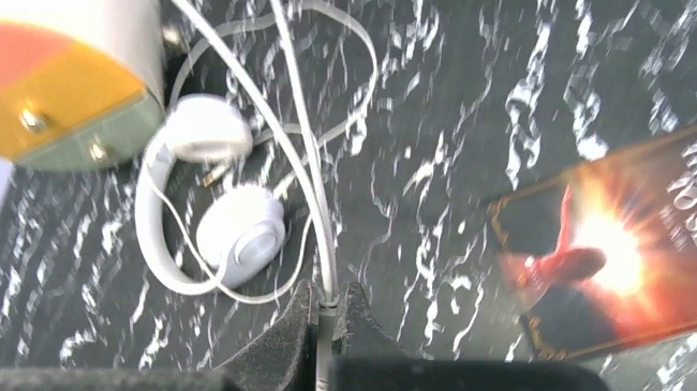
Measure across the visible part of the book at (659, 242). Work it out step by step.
Actual span: about 14.5 cm
Edges: (635, 143), (682, 333)
Span in pixels = sqrt((682 - 635)^2 + (333 - 143)^2) = 196 px
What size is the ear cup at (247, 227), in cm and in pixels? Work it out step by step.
Actual span: about 8.7 cm
Edges: (205, 260), (279, 203)
Span in pixels = sqrt((279 - 205)^2 + (260 - 203)^2) = 93 px
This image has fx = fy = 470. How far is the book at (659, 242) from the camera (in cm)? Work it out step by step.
Distance from the camera = focal length * actual span / span in pixels = 470 * 14.5 / 196 = 34.8 cm
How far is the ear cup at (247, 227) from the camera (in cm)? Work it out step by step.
Distance from the camera = focal length * actual span / span in pixels = 470 * 8.7 / 93 = 44.0 cm
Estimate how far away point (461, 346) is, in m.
0.385
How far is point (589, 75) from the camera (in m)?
0.391
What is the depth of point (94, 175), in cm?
62.4
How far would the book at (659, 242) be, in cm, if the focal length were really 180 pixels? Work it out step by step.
Distance from the camera = focal length * actual span / span in pixels = 180 * 14.5 / 196 = 13.3 cm
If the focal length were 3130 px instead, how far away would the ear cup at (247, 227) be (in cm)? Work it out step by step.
Distance from the camera = focal length * actual span / span in pixels = 3130 * 8.7 / 93 = 292.8 cm
